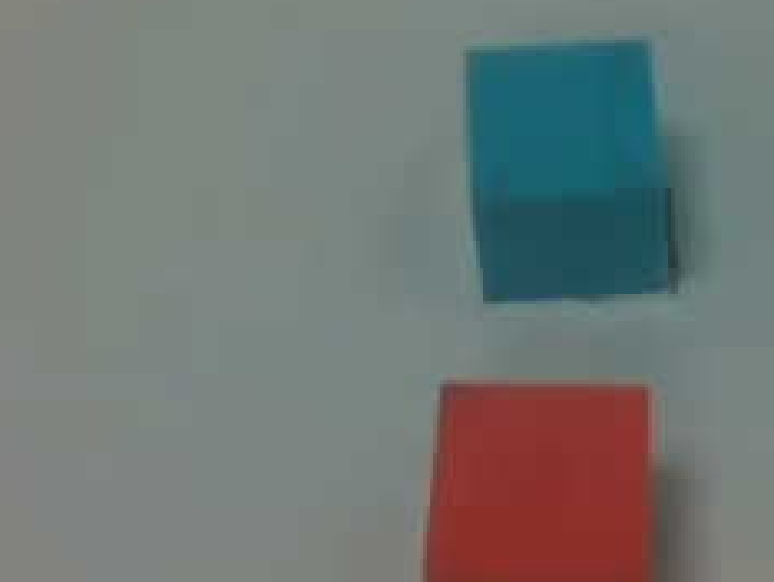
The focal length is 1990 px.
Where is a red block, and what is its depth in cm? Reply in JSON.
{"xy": [537, 543], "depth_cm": 36.3}
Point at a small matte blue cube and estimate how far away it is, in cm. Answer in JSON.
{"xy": [567, 170], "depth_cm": 41.4}
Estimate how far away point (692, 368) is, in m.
0.43
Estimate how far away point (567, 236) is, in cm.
42.4
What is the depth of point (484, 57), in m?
0.43
